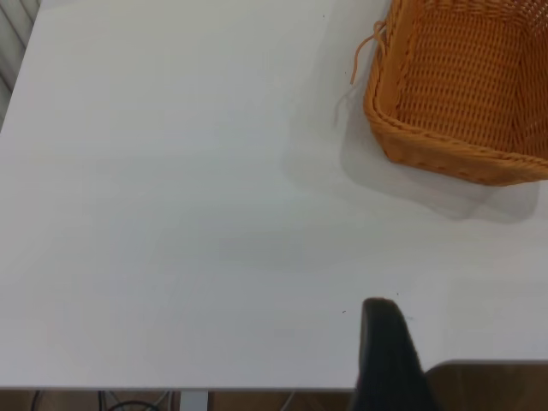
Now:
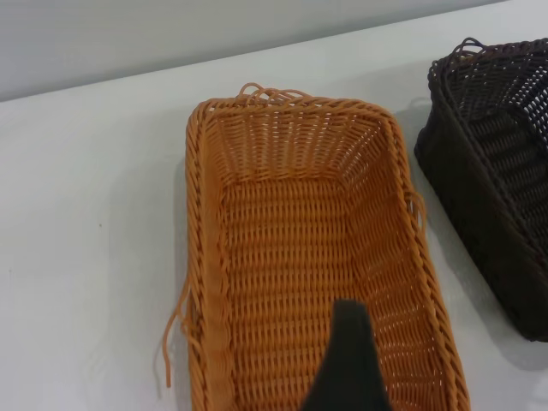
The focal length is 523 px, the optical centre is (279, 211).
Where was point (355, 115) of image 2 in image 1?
out of view
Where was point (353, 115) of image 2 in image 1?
out of view
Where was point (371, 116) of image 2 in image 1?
out of view
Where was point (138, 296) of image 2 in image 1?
[339, 59]
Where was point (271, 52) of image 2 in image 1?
out of view
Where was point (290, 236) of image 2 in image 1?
[469, 52]
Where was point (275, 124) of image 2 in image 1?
out of view
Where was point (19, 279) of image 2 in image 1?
[263, 27]
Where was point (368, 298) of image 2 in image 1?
[524, 109]
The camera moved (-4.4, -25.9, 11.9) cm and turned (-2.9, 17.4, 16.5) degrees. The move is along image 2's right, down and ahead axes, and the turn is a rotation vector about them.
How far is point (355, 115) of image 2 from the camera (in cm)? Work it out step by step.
Same point in image 1: out of view, so can't triangulate
Depth: about 46.5 cm
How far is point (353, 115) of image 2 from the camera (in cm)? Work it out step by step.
Same point in image 1: out of view, so can't triangulate
Depth: about 46.6 cm
